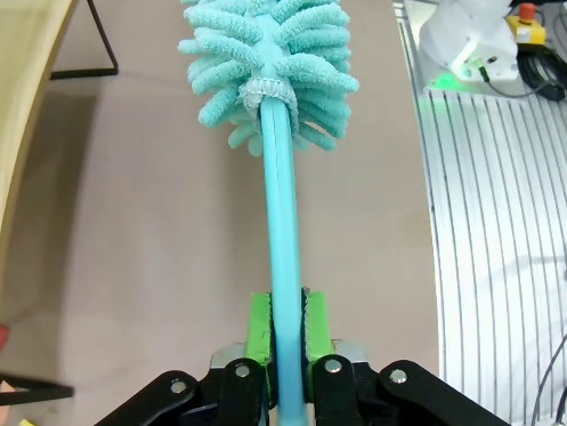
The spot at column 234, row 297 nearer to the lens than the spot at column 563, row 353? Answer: yep
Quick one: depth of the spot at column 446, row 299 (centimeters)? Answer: 57.5
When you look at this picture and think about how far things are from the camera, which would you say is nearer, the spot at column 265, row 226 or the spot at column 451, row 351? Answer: spot at column 265, row 226
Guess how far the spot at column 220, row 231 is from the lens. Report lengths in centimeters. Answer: 44.0
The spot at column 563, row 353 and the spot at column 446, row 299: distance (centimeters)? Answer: 24.7
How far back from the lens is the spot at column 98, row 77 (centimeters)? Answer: 49.9
